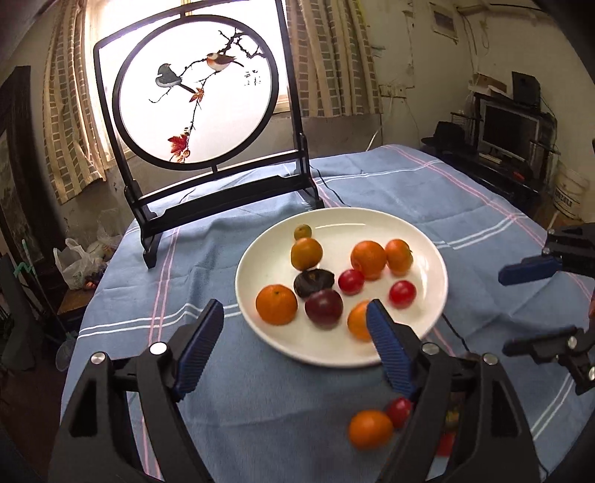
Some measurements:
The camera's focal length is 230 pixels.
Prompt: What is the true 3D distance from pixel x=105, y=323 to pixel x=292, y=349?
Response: 0.292m

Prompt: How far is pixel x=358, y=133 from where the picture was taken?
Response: 1.083m

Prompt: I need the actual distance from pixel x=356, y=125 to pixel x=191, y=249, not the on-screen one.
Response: 1.056m

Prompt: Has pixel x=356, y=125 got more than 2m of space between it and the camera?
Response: Nope

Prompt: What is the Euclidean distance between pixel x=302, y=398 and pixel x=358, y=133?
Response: 1.213m

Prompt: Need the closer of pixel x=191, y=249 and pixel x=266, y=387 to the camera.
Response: Pixel x=266, y=387

